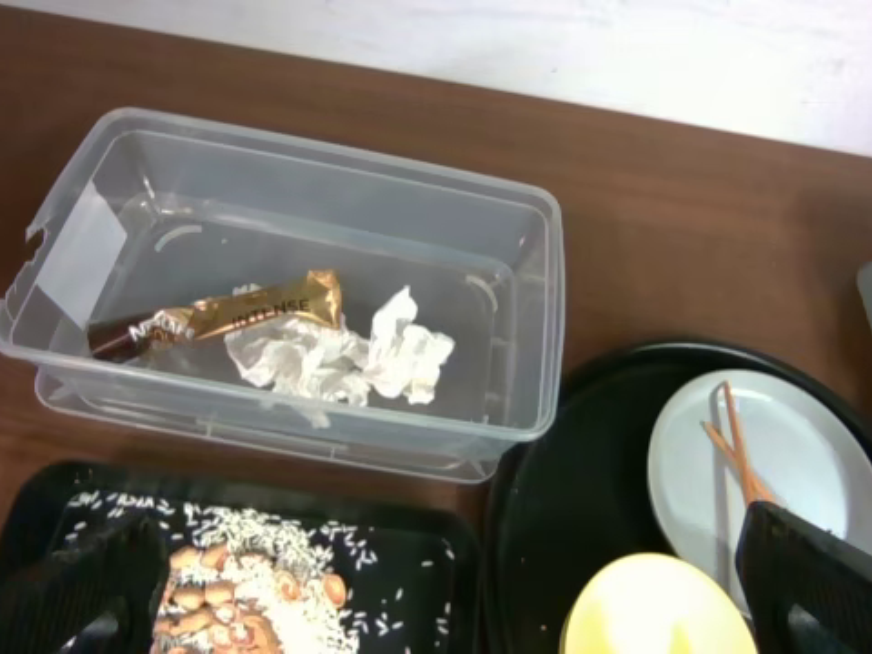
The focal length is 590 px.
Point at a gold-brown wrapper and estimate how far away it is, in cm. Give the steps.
Pixel: (307, 298)
Edge pixels: (87, 335), (341, 297)
Size in pixels = sqrt((341 - 87)**2 + (335 - 297)**2) = 257 px
Real size ~ 16.6 cm
Depth = focal length * real size / size in pixels = 590 * 16.6 / 257 = 38.1 cm
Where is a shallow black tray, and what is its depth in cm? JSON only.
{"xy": [413, 536], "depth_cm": 39.4}
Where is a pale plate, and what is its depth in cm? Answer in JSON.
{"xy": [809, 462], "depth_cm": 46.3}
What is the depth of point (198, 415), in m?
0.383
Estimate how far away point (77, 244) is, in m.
0.373
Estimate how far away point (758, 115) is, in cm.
62.8
